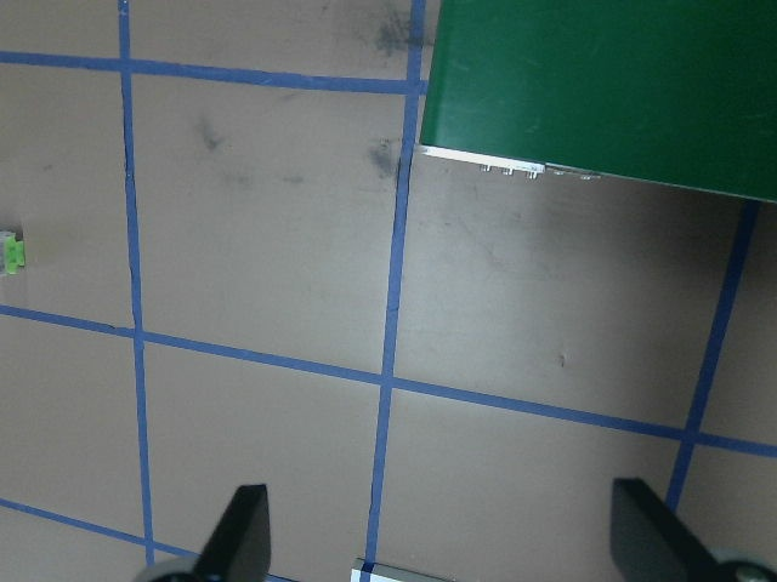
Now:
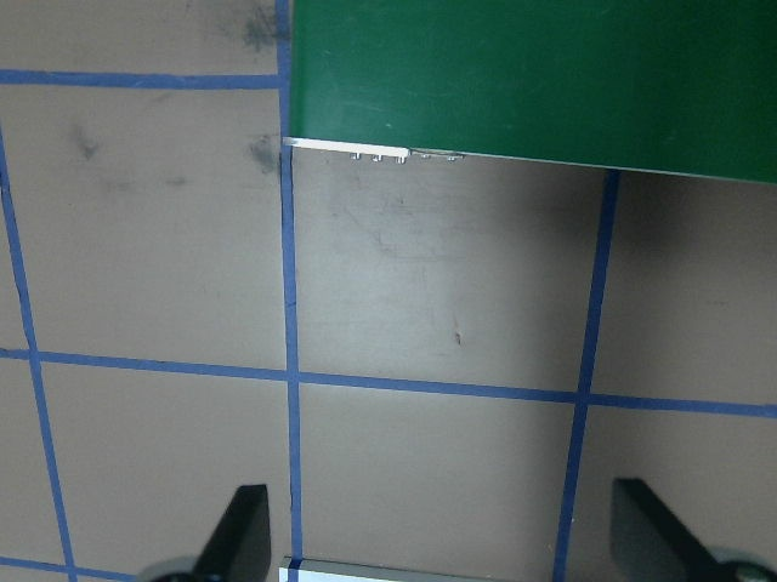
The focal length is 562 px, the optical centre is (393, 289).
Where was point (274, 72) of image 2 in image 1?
[403, 77]
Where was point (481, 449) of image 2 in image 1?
[573, 476]
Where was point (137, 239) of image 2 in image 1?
[249, 232]
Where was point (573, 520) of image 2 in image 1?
hidden
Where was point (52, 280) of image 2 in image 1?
[164, 265]
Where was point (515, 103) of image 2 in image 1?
[665, 126]
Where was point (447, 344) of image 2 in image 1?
[549, 366]
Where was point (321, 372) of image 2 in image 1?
[415, 380]
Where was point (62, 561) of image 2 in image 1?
[142, 534]
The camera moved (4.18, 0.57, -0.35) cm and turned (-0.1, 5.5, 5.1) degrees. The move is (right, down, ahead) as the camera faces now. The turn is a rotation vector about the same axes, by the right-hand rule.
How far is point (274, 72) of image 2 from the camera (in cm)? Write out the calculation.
In image 1: (403, 77)
Lens distortion: small
Corrected for the turn = (403, 77) rotated by (0.1, -5.5, -5.1) degrees = (330, 77)
Parallax in x = 330 − 274 = 56 px
Pixels from centre = 330 − 393 = -63 px
Depth = (focal length × move right − pixels from centre × move ahead) ÷ parallax = (562 × 4.18 − (-63) × (-0.35)) ÷ 56 = (2349.16 − 22.05) ÷ 56 = 2327.11 ÷ 56 = 41.6 cm
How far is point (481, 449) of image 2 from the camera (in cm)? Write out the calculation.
In image 1: (573, 476)
Lens distortion: small
Corrected for the turn = (573, 476) rotated by (0.1, -5.5, -5.1) degrees = (530, 456)
Parallax in x = 530 − 481 = 49 px
Pixels from centre = 530 − 393 = 137 px
Depth = (focal length × move right − pixels from centre × move ahead) ÷ parallax = (562 × 4.18 − 137 × (-0.35)) ÷ 49 = (2349.16 − (-47.95)) ÷ 49 = 2397.11 ÷ 49 = 48.9 cm
